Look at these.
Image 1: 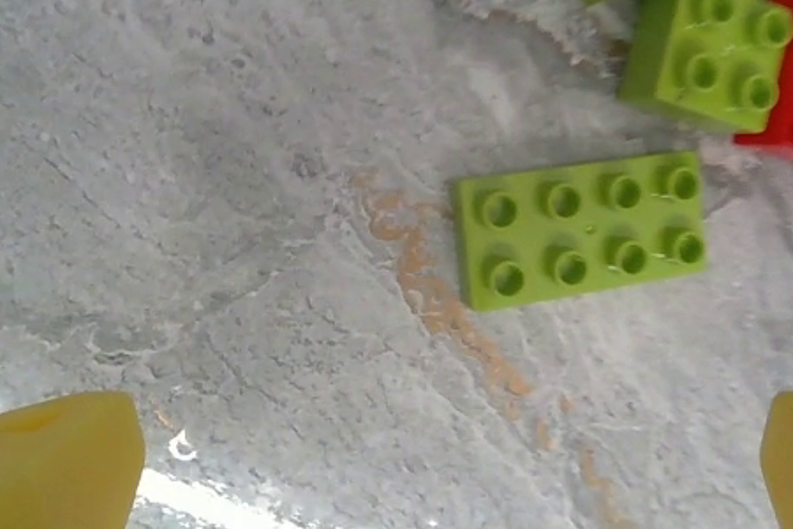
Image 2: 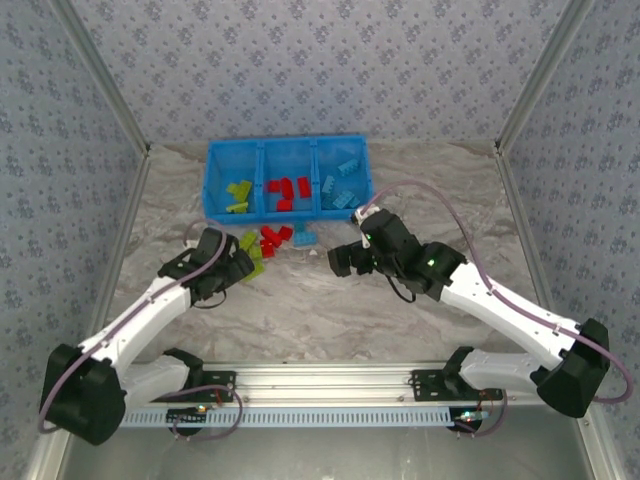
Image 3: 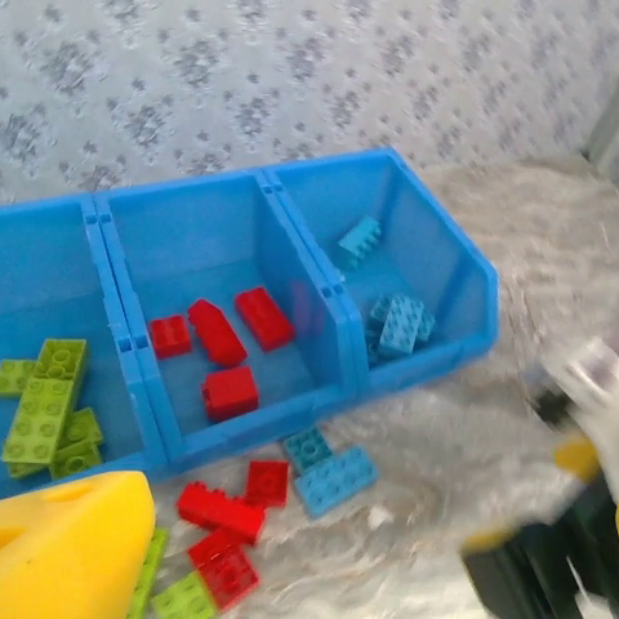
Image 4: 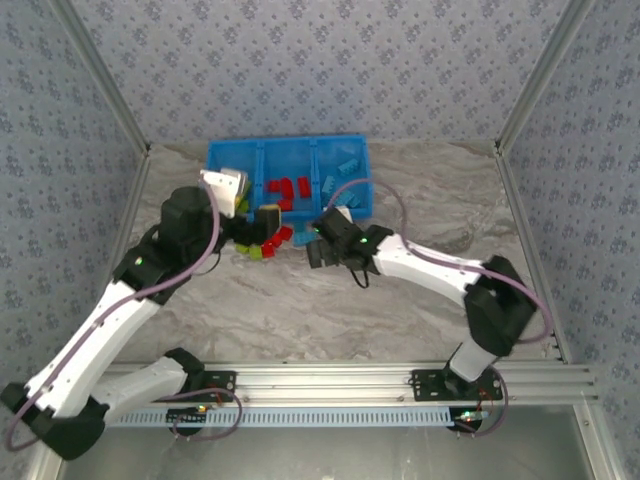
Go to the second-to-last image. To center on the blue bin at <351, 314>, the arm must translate left.
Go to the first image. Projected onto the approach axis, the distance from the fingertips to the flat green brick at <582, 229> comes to 0.077 meters.
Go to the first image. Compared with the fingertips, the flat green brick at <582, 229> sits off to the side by 0.032 meters right.
